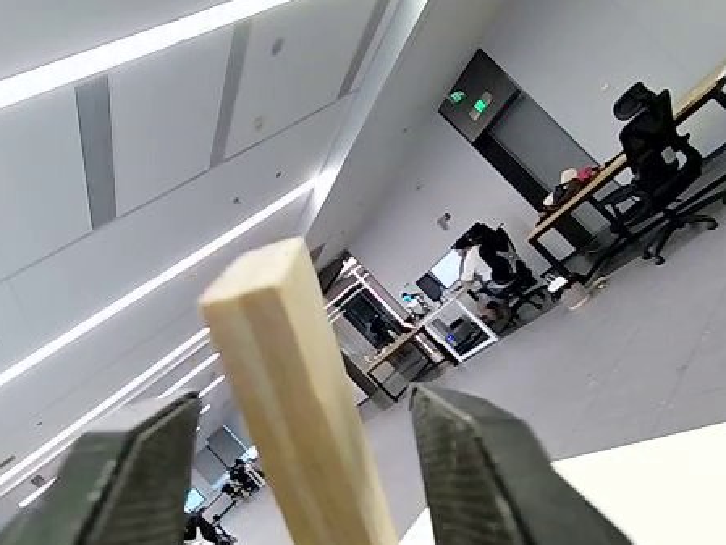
1. Guess how far the wooden bar @ column 253, row 298 is from the lens. Use centimetres. Leave out the unit.
7.8
2. Is the surface at column 673, row 448 more in the foreground than the surface at column 550, row 477?
no
3. Say the depth of the surface at column 374, row 524. Use centimetres. Leave out the unit.
9.4
4. How far apart are the wooden bar @ column 253, row 298 and the surface at column 506, row 437 in real space, point to point in centimetres? Leave out the unit.
4.4
5. The surface at column 670, row 445: less than 30 centimetres from camera?
no
6. camera to the surface at column 131, row 492 distance pls
Use centimetres. Leave out the unit.
6.3
7. Let me know the depth of the surface at column 688, row 468. Use centimetres. Leave out the unit.
46.7
8. depth of the surface at column 506, row 437
Use centimetres. Leave out the unit.
7.0
